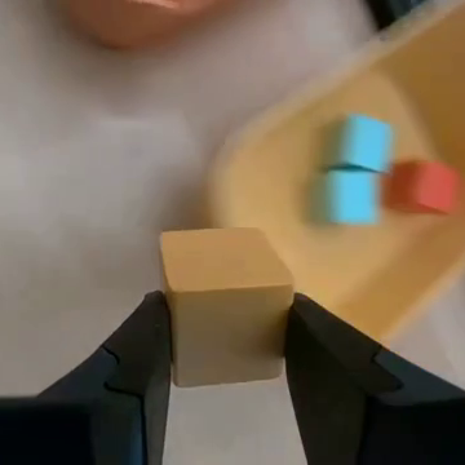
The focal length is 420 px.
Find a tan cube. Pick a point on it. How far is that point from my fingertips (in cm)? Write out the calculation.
Where the fingertips would meet: pixel (226, 306), depth ≈ 10.9 cm
Tan cube: pixel (227, 278), depth ≈ 9.4 cm
Forward = object depth − fingertip depth = 9.4 − 10.9 = -1.5 cm
Right of the fingertips ≈ -0.1 cm
Down from the fingertips ≈ -0.9 cm
Total distance = √(forward² + right² + down²) = √((-1.5)² + (-0.1)² + (-0.9)²) = 1.8 cm
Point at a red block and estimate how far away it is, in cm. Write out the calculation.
Position in the image: (423, 181)
Opposite edges: (421, 160), (421, 212)
Size in the image = 212 − 160 = 52 px
True size ≈ 3.3 cm
Depth = focal length × true size / size in the image = 420 × 3.3 / 52 = 26.7 cm
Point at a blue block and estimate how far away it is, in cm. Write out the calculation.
Position in the image: (362, 141)
Opposite edges: (333, 138), (390, 146)
Size in the image = √((390 − 333)² + (146 − 138)²) = 58 px
True size ≈ 3.4 cm
Depth = focal length × true size / size in the image = 420 × 3.4 / 58 = 24.6 cm
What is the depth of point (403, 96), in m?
0.287
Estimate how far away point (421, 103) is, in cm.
28.4
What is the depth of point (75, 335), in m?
0.227
